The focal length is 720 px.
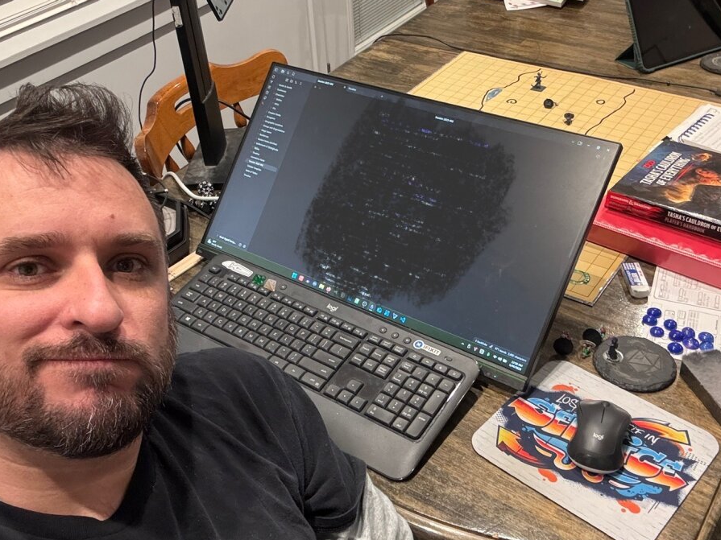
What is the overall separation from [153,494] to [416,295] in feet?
1.43

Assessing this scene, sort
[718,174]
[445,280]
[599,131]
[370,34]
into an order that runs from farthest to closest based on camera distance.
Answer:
[370,34]
[599,131]
[718,174]
[445,280]

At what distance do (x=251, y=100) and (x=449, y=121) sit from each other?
1.22 metres

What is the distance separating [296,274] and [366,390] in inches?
9.3

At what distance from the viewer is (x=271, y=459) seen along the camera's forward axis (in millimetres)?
861

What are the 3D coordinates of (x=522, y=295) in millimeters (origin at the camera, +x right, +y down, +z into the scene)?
(210, 34, 942)

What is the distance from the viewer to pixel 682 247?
114 centimetres

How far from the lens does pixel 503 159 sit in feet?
3.22

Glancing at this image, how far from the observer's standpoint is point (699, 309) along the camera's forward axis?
1.09 meters

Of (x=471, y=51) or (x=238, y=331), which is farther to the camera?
(x=471, y=51)

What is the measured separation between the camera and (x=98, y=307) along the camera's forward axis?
0.71 metres

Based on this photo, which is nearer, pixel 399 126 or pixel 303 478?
pixel 303 478

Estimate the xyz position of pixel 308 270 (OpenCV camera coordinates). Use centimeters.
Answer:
(-8, 0, 108)

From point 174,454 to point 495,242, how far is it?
1.60 ft

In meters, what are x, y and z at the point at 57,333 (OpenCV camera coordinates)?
(-0.30, 0.06, 0.70)

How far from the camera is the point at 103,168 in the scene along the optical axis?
0.80 metres

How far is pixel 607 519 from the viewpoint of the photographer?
822 mm

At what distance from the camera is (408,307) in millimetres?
1004

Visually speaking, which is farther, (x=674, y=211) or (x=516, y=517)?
(x=674, y=211)

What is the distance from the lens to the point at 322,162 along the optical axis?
110cm

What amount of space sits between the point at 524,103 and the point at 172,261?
0.83 metres

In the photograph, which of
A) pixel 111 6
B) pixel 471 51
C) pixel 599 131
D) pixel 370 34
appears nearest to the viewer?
pixel 599 131

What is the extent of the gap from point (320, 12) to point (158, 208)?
232 cm
